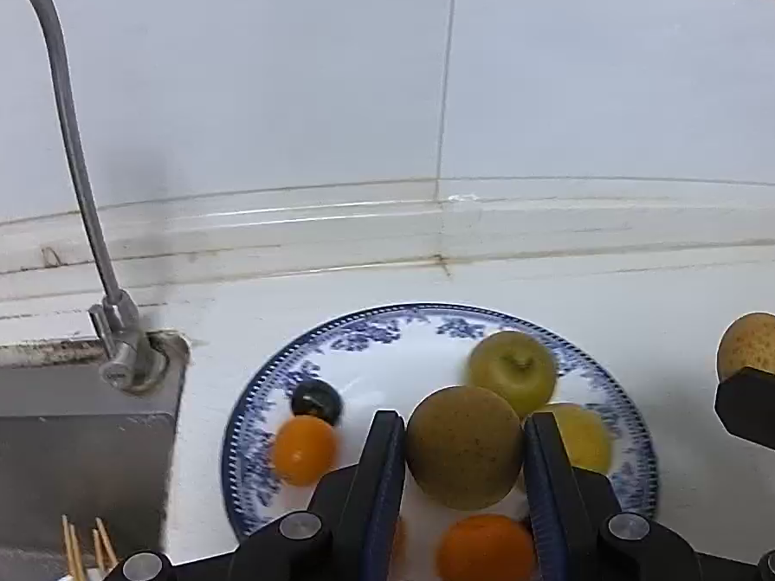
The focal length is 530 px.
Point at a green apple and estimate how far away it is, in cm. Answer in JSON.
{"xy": [513, 368], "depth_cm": 26.4}
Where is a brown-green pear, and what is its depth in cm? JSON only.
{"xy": [464, 457], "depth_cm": 11.2}
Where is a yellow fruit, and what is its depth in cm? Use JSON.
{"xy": [586, 436], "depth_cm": 23.1}
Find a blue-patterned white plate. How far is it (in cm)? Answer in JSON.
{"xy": [262, 422], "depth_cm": 25.8}
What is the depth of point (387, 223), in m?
0.39
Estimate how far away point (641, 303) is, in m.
0.40
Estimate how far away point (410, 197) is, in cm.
39.0
